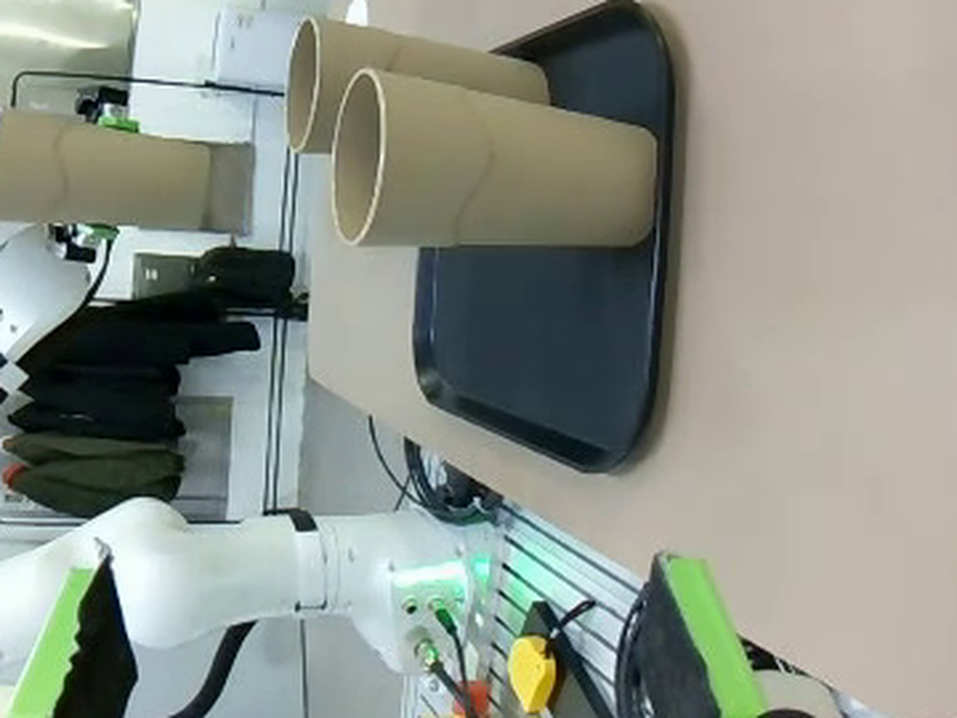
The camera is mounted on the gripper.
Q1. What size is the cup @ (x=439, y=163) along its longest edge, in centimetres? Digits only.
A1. 16.8

